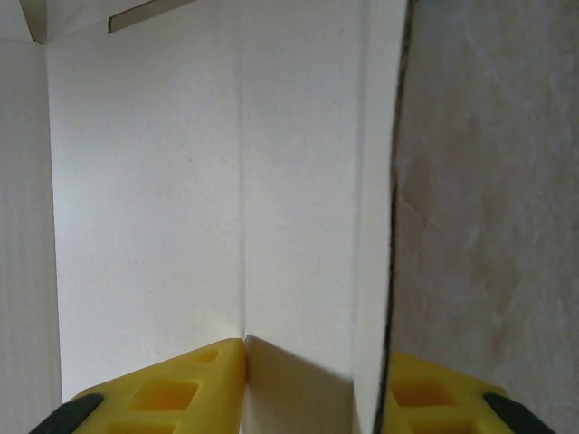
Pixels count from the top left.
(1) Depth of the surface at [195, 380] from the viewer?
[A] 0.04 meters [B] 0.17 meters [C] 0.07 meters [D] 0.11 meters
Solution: [C]
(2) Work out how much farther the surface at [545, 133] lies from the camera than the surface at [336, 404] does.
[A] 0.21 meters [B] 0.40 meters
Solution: [A]
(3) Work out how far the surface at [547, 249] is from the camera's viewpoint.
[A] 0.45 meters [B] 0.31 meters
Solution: [B]
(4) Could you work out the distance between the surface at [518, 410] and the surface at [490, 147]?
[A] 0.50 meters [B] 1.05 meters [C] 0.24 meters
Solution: [C]
